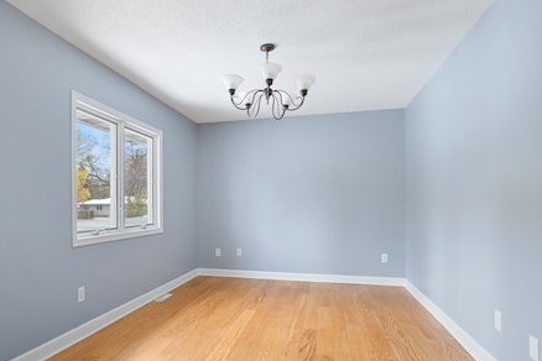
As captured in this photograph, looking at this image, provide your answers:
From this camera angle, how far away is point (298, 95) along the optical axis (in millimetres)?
4038

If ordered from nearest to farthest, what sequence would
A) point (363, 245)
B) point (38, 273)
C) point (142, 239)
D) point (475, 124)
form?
point (38, 273) < point (475, 124) < point (142, 239) < point (363, 245)

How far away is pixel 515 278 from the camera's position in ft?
6.47

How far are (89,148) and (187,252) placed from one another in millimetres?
2356

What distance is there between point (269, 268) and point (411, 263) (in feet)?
6.45

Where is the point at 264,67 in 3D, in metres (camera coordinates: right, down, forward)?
(-0.07, -0.88, 2.56)

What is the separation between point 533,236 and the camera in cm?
183

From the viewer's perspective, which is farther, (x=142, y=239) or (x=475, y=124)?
(x=142, y=239)

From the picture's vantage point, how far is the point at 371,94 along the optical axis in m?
4.07

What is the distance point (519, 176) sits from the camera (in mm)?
2007

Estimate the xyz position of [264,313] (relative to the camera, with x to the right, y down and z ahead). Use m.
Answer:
(-0.09, 1.42, 3.21)

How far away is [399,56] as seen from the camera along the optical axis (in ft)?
10.0

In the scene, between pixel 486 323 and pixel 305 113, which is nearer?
pixel 486 323

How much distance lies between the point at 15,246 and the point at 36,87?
116 cm

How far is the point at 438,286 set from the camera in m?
3.26

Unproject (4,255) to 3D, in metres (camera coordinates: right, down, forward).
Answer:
(-1.74, 0.49, 1.81)

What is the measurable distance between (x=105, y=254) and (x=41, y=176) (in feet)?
3.17

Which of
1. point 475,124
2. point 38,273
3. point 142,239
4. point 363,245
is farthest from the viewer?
point 363,245

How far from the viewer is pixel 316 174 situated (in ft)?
15.8

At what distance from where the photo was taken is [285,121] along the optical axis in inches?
195

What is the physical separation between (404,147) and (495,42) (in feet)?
8.06

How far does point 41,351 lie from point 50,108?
1.82 metres

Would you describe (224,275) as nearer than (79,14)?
No
